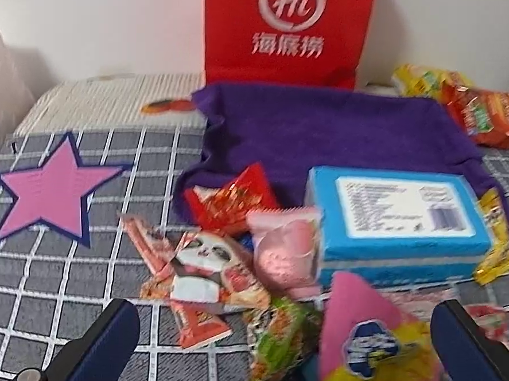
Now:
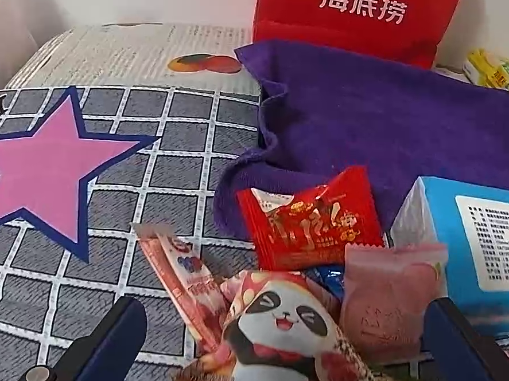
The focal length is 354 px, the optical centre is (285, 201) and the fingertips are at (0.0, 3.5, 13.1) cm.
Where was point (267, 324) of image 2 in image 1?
[193, 254]
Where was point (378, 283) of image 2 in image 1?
[273, 236]
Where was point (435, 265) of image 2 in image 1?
[311, 221]
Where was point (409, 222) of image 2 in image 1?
[308, 201]
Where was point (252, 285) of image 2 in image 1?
[188, 238]
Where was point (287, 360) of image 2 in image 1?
[204, 273]
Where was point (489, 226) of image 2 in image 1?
[365, 194]
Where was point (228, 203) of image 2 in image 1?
[182, 201]
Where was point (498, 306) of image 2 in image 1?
[369, 249]
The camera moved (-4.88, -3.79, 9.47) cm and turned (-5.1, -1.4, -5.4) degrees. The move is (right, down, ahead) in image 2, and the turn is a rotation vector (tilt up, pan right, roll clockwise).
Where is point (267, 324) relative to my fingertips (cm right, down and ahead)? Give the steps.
Match in image 1: (193, 254)
Lens distortion: small
Corrected for the turn = (193, 254) rotated by (5.1, 1.4, 5.4) degrees = (200, 214)
Disparity in y = 214 - 324 = -110 px
Pixels from centre = 214 - 201 = 13 px
Depth = (focal length * move down - pixels from centre * move ahead) / disparity = (354 * (-3.79) - 13 * 9.47) / (-110) = (-1341.66 - 123.11) / (-110) = -1464.77 / (-110) = 13.3 cm
Right of the camera ≈ -0.7 cm
Down from the camera ≈ 4.8 cm
From the fingertips = (right, down, depth) - fingertips = (-0.7, 4.8, 13.3) - (0.0, 3.5, 13.1) = (-0.7, 1.3, 0.2) cm
Between the fingers? maybe
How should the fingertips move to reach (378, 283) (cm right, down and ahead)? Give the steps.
Match in image 1: (273, 236)
Lens distortion: small
Corrected for the turn = (273, 236) rotated by (5.1, 1.4, 5.4) degrees = (280, 204)
Disparity in x = 280 - 378 = -98 px
Pixels from centre = 280 - 285 = -5 px
Depth = (focal length * move right - pixels from centre * move ahead) / disparity = (354 * (-4.88) - (-5) * 9.47) / (-98) = (-1727.52 - (-47.35)) / (-98) = -1680.17 / (-98) = 17.1 cm
Right of the camera ≈ 4.7 cm
Down from the camera ≈ 4.1 cm
From the fingertips = (right, down, depth) - fingertips = (4.7, 4.1, 17.1) - (0.0, 3.5, 13.1) = (4.7, 0.6, 4.0) cm
Between the fingers? no
